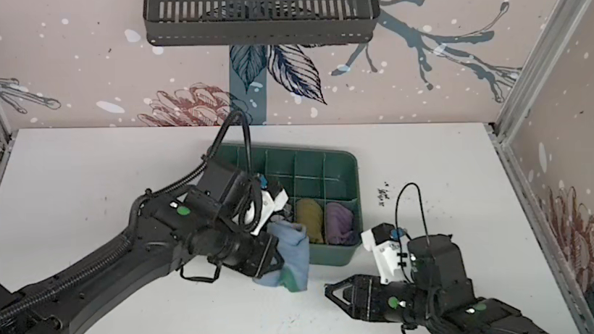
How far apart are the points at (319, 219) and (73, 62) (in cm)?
61.1
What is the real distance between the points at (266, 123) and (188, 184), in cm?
60.6
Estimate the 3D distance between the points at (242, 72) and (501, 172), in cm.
60.9
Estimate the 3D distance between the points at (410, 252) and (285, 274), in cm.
19.3
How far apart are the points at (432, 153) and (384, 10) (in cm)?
35.2
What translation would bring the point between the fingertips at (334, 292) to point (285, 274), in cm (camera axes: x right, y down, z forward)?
-8.7, -4.0, -5.4
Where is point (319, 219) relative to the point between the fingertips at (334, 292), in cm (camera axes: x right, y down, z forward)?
-0.2, -10.9, 13.2
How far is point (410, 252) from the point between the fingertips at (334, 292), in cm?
19.2
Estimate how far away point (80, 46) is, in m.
1.103
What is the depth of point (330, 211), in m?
0.995
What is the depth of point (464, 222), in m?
1.070
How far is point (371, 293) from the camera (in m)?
0.758
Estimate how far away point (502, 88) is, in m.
1.193
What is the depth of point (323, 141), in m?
1.217
